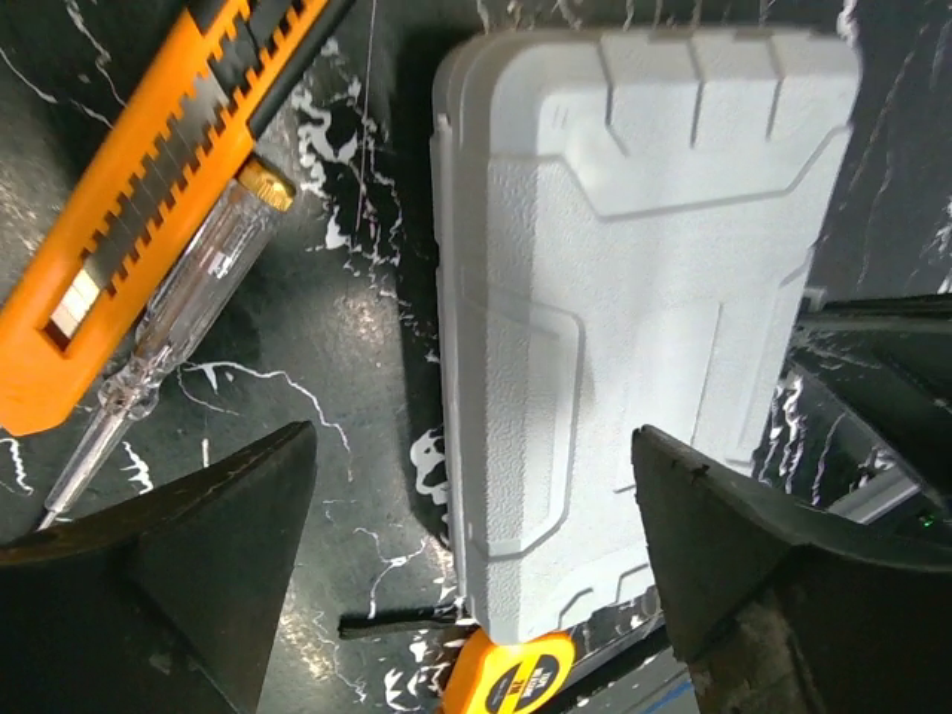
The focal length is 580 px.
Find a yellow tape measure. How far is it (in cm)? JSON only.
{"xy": [497, 677], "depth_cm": 26.1}
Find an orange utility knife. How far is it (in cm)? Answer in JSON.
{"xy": [229, 63], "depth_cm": 12.1}
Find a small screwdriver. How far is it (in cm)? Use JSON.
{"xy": [229, 241], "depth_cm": 13.7}
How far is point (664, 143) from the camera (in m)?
0.133
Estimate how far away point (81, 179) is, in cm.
12.2
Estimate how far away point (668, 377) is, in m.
0.174
